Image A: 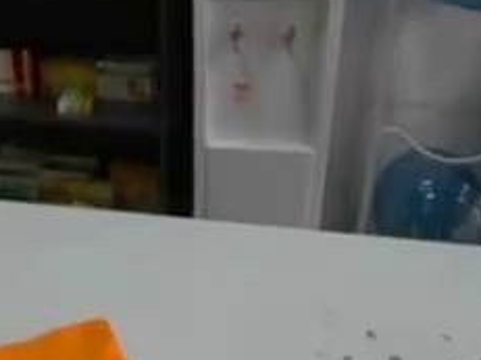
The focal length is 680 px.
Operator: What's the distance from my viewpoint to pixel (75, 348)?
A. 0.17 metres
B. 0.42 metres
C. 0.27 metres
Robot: B
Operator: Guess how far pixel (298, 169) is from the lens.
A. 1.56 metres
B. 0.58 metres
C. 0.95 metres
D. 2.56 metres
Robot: A
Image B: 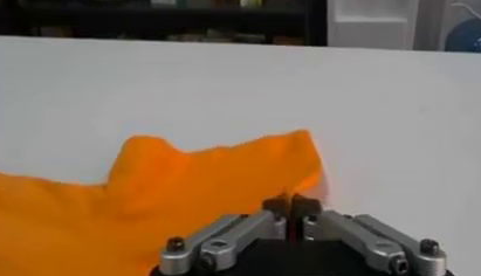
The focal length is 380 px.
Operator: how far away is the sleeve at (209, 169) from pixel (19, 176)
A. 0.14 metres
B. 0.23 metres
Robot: A
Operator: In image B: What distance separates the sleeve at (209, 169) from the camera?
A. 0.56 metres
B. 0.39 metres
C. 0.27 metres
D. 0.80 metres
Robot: C
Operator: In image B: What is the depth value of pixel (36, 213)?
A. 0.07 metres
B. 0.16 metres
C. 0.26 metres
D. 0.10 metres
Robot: C
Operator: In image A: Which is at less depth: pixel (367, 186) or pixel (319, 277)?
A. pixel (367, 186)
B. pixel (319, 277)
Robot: B
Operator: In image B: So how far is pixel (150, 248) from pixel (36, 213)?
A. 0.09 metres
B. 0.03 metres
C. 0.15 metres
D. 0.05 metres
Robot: A
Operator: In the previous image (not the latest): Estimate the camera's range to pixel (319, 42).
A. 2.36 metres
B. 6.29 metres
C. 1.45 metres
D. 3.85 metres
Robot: C
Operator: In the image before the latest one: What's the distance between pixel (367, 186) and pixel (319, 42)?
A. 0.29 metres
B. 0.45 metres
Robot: B
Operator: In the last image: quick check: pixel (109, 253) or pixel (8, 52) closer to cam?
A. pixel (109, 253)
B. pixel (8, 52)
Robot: A
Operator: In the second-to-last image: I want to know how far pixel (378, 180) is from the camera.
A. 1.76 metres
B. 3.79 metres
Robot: A
